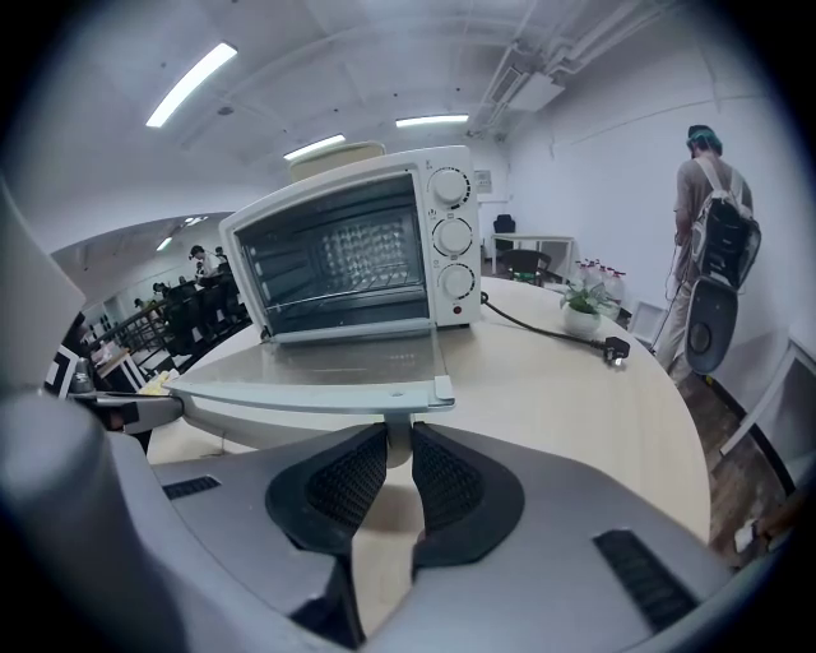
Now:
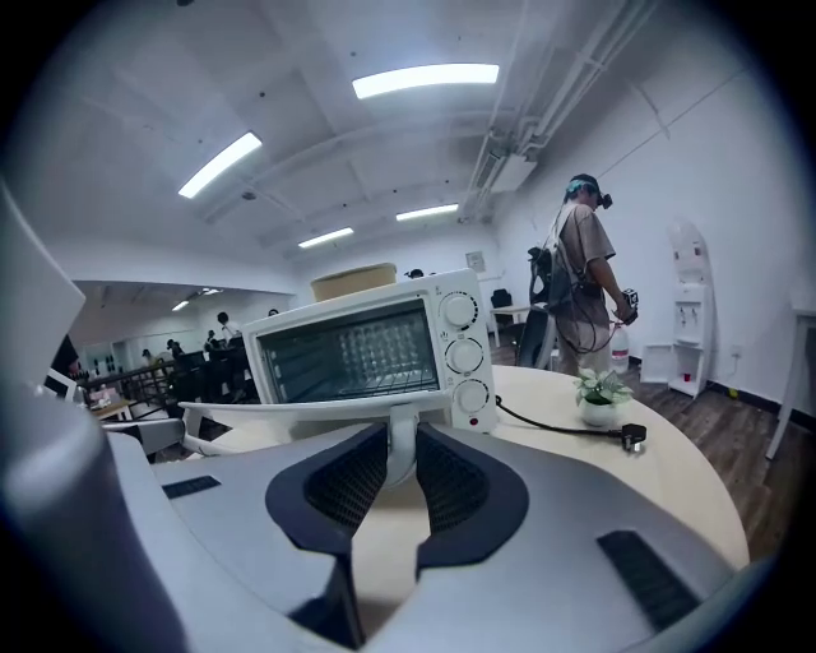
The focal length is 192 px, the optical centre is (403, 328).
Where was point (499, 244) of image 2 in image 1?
[510, 165]
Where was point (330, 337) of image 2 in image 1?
[314, 237]
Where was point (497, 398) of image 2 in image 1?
[484, 295]
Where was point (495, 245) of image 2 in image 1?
[505, 166]
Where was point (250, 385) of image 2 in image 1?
[243, 308]
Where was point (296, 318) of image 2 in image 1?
[275, 201]
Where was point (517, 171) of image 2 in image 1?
[540, 91]
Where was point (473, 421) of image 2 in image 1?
[457, 310]
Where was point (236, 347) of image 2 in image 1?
[225, 272]
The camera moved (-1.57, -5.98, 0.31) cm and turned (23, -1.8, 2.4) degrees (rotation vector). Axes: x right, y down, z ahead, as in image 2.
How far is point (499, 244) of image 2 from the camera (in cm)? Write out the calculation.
Match in image 1: (510, 165)
Lens distortion: too large to triangulate
Depth by eye ≈ 411.3 cm
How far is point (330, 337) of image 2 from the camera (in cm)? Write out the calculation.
Match in image 1: (314, 237)
Lens distortion: too large to triangulate
Depth by eye ≈ 52.9 cm
